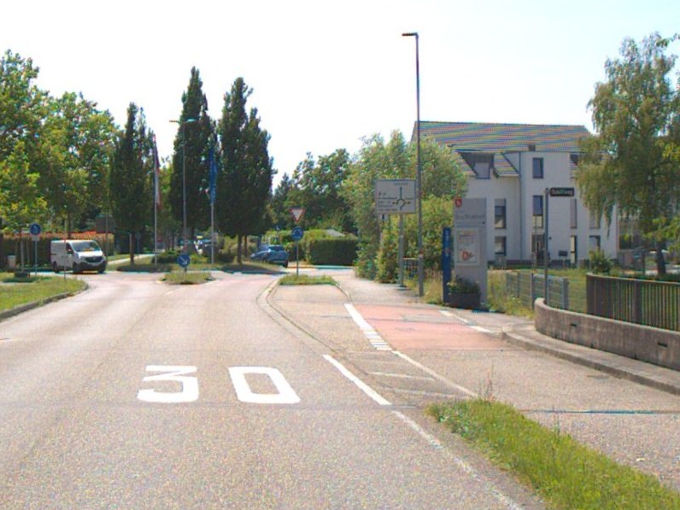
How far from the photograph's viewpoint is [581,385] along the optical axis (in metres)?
15.5

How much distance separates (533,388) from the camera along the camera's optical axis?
15126mm

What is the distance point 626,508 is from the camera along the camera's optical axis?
7759 mm

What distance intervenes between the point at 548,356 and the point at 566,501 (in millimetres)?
11324

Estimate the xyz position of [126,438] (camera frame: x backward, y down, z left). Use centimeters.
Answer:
(-1061, 136, 166)

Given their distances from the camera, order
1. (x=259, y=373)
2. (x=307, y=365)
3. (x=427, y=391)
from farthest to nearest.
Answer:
(x=307, y=365) > (x=259, y=373) > (x=427, y=391)

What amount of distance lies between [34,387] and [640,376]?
22.6ft

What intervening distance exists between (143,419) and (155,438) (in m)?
1.22

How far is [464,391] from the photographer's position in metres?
14.7

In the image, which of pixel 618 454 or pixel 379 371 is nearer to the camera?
pixel 618 454

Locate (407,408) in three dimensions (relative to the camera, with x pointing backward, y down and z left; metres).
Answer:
(-13.04, 1.37, -0.63)

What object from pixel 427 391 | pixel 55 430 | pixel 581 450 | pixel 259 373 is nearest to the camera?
pixel 581 450

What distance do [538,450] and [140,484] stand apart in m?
2.83

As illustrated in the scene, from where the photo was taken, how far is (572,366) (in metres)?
18.1

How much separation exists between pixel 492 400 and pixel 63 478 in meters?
5.51

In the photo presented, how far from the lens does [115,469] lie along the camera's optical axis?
29.9ft

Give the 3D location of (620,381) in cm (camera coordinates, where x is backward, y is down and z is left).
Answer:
(-1618, 138, -321)

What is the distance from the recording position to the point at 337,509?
8062 mm

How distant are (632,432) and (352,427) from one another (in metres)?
2.34

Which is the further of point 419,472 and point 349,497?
point 419,472

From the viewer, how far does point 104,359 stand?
17.9 meters

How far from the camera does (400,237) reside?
5731 centimetres

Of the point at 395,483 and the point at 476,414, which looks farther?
the point at 476,414
